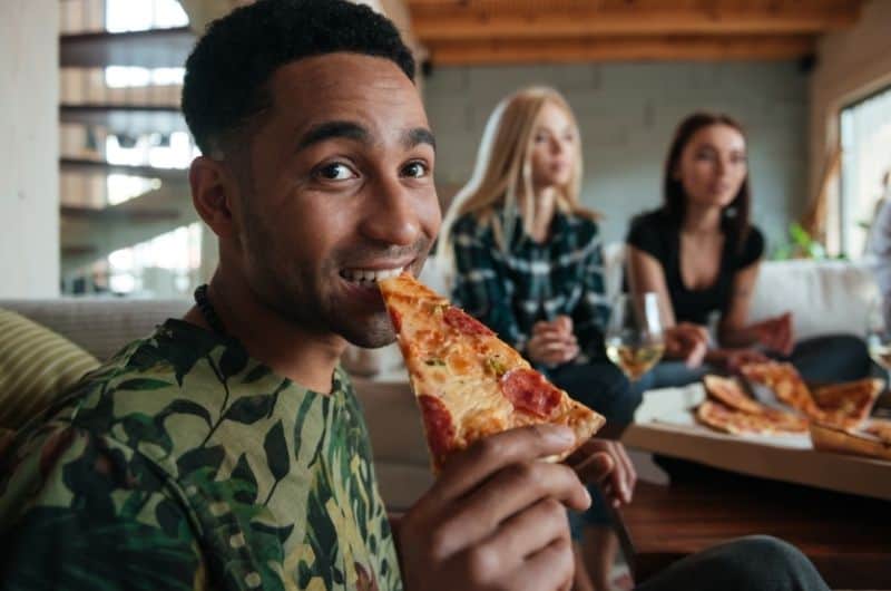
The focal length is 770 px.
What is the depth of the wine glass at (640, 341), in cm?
147.1
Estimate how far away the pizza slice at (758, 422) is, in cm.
130.5
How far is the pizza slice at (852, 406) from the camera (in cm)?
141.3
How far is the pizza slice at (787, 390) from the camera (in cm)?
148.4
